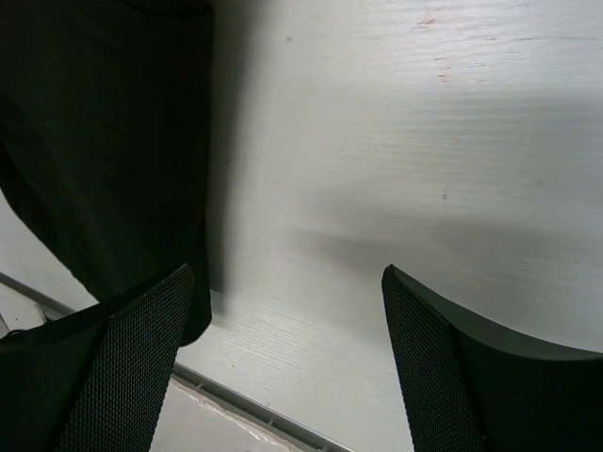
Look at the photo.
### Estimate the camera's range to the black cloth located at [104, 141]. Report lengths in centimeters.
20.4

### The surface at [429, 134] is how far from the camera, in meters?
0.160

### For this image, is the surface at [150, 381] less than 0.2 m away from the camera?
yes

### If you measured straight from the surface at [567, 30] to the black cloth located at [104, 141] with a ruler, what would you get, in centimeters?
21.6

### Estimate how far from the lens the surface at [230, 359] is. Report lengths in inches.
13.0

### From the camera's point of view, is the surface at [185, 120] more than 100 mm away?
yes

